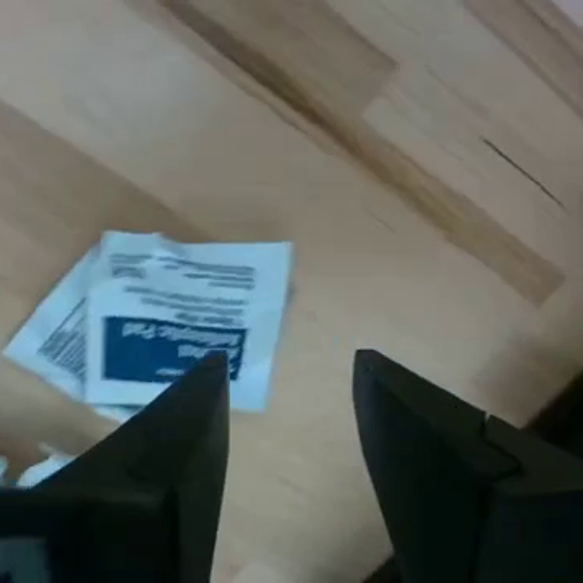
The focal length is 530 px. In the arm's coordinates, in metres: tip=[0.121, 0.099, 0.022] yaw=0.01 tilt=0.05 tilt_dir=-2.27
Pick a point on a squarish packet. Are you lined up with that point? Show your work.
Squarish packet: at (167, 332)
Spot straight below the gripper: (297, 301)
Offset right in the picture ≈ -0.034 m
Offset up in the picture ≈ -0.006 m
Picture right, in the arm's axes = (cos(yaw), sin(yaw)) = (cos(0.01), sin(0.01)) = (1.000, 0.010)
Picture up, in the arm's axes = (-sin(yaw), cos(yaw)) = (-0.010, 1.000)
Move = offset right × picture right + offset up × picture up = -0.034 × (1.000, 0.010) + (-0.006) × (-0.010, 1.000) = (-0.034, -0.006) m
Target = tip + move = (0.121, 0.099) + (-0.034, -0.006) = (0.087, 0.093) m
Length of the move = √((-0.034)² + (-0.006)²) = 0.035 m
Lined up (within 0.02 m)? 0.035 ≥ 0.02, so no
